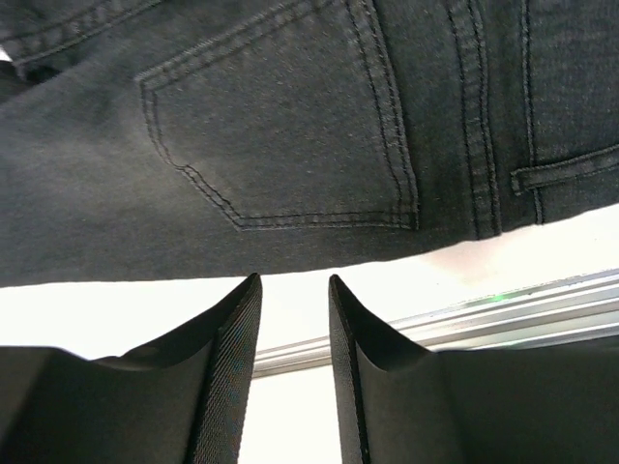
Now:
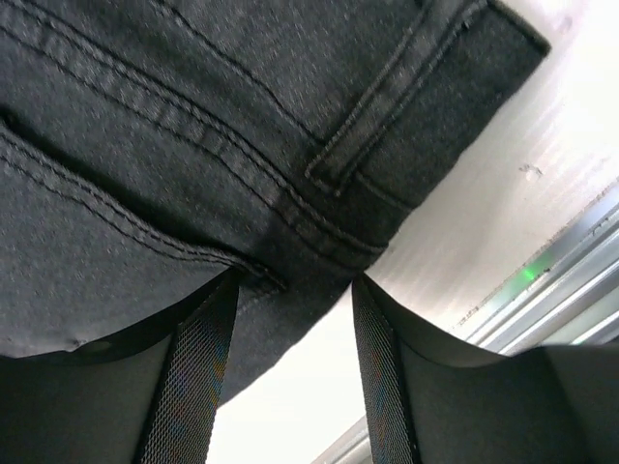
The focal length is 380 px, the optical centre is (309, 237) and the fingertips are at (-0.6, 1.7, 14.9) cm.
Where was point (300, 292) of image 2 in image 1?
[431, 236]
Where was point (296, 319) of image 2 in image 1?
[404, 250]
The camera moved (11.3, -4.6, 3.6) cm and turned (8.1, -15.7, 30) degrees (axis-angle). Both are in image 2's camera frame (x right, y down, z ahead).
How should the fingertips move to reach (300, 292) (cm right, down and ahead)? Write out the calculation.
Match in image 1: (431, 236)
Lens distortion: small
Corrected for the turn = (431, 236) rotated by (-8.1, 15.7, -30) degrees = (549, 193)
Disparity in x = 549 − 300 = 249 px
Pixels from centre = 549 − 309 = 240 px
Depth = (focal length × move right − pixels from centre × move ahead) ÷ disparity = (380 × 11.3 − 240 × 3.6) ÷ 249 = (4294 − 864) ÷ 249 = 3430 ÷ 249 = 13.8 cm
Right of the camera = (x − centre x) × depth ÷ focal length = (300 − 309) × 13.8 ÷ 380 = -0.3 cm
Down from the camera = (y − centre y) × depth ÷ focal length = (292 − 237) × 13.8 ÷ 380 = 2.0 cm
Offset = (right, down, depth) − fingertips = (-0.3, 2.0, 13.8) − (-0.6, 1.7, 14.9) = (0.3, 0.3, -1.1) cm
Is that point where the fingertips would close? yes
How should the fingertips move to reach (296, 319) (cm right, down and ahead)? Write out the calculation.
Match in image 1: (404, 250)
Lens distortion: small
Corrected for the turn = (404, 250) rotated by (-8.1, 15.7, -30) degrees = (529, 222)
Disparity in x = 529 − 296 = 233 px
Pixels from centre = 529 − 309 = 220 px
Depth = (focal length × move right − pixels from centre × move ahead) ÷ disparity = (380 × 11.3 − 220 × 3.6) ÷ 233 = (4294 − 792) ÷ 233 = 3502 ÷ 233 = 15.0 cm
Right of the camera = (x − centre x) × depth ÷ focal length = (296 − 309) × 15.0 ÷ 380 = -0.5 cm
Down from the camera = (y − centre y) × depth ÷ focal length = (319 − 237) × 15.0 ÷ 380 = 3.2 cm
Offset = (right, down, depth) − fingertips = (-0.5, 3.2, 15.0) − (-0.6, 1.7, 14.9) = (0.1, 1.5, 0.1) cm
Is that point where the fingertips would close? maybe
